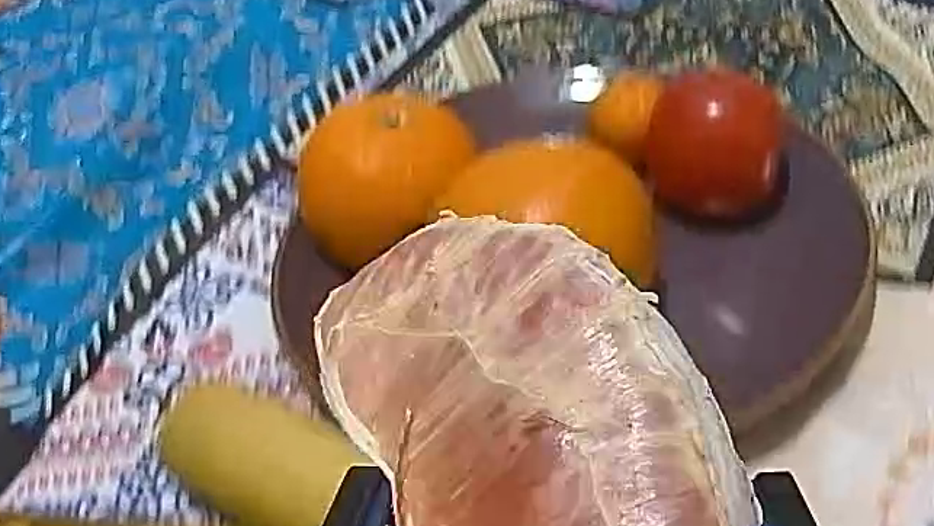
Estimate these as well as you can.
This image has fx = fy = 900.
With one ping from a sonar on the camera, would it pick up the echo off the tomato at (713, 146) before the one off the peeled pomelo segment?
no

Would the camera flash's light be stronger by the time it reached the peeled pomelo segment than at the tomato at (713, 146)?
yes

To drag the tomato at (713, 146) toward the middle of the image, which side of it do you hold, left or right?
left

